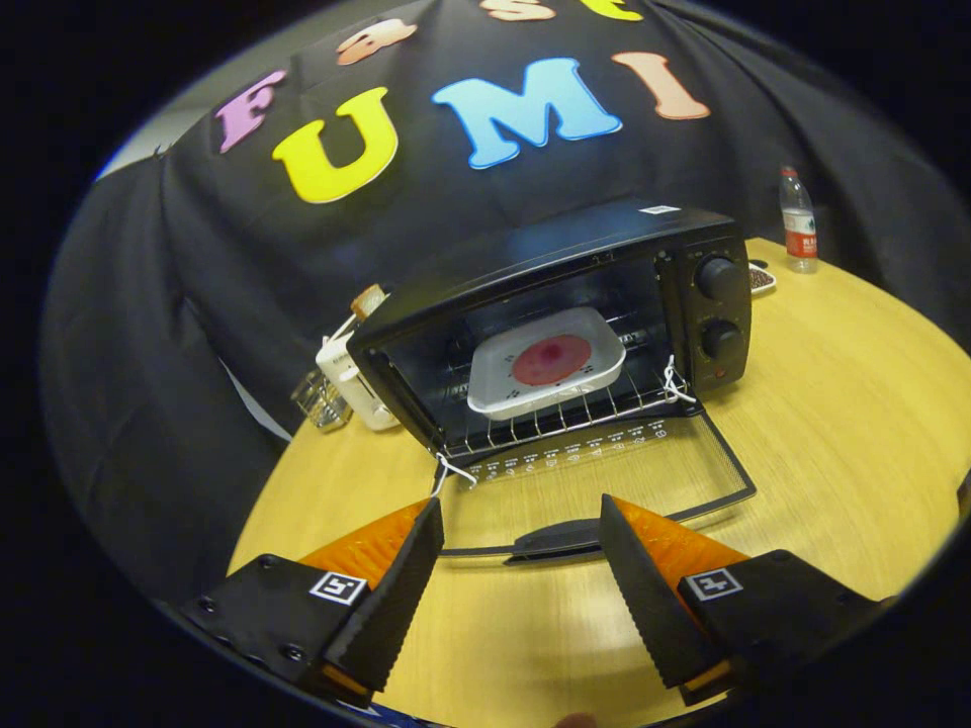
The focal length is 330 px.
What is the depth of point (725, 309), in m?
0.230
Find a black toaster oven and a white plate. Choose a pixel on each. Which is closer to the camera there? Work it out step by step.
Black toaster oven: pixel (631, 259), depth: about 20.9 cm
White plate: pixel (501, 397), depth: about 29.4 cm
Depths: 20.9 < 29.4
Closer to the camera: black toaster oven
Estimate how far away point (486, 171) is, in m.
0.523
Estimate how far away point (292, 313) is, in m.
0.617
